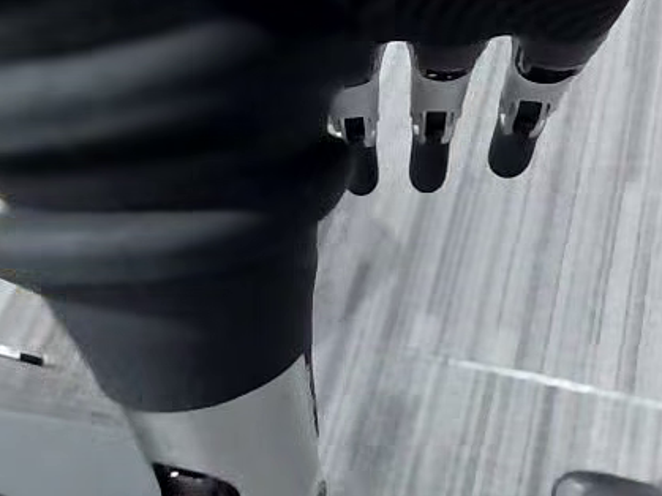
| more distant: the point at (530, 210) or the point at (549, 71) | The point at (530, 210) |
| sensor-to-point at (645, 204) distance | 0.59 m |
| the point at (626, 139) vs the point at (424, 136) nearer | The point at (424, 136) |
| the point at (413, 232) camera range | 0.73 m |
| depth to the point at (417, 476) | 0.57 m |
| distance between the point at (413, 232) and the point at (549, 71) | 0.62 m |
